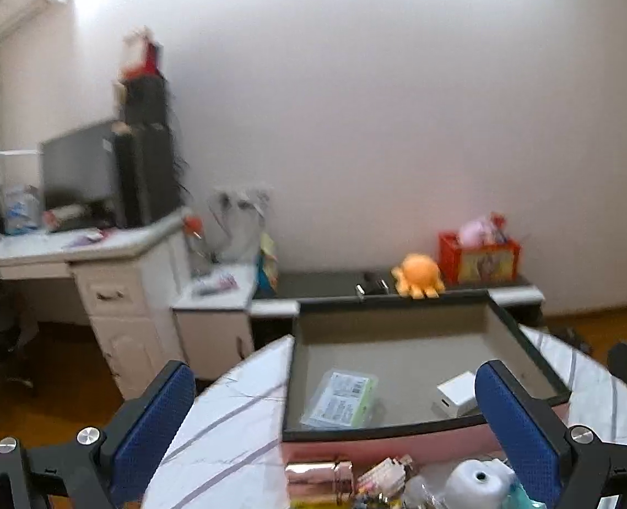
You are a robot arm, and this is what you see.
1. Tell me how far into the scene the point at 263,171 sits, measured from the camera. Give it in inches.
That's 54.6 inches.
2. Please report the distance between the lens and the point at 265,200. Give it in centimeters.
Its depth is about 142.7 centimeters.
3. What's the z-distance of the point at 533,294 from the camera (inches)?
About 44.9 inches from the camera.
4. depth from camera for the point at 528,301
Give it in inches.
43.9 inches or so.
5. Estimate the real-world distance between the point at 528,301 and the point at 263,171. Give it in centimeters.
Just about 119.3 centimeters.
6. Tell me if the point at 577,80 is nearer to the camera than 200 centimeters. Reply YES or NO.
YES
